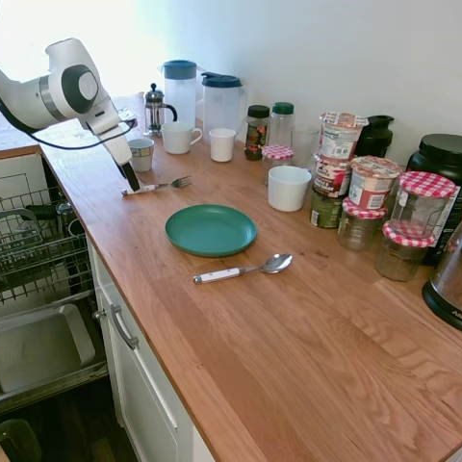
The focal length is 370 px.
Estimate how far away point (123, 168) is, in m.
0.860
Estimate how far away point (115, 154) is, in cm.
79.5
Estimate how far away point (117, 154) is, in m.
0.797
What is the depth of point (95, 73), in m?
0.771
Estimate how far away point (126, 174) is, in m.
0.872
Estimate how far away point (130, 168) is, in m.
0.868
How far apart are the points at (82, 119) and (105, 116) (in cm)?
5.7
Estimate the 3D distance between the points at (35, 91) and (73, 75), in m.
0.078
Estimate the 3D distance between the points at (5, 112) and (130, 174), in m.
0.286
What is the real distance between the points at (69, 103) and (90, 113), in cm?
10.7
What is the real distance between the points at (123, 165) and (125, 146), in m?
0.065
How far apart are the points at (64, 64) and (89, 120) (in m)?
0.120
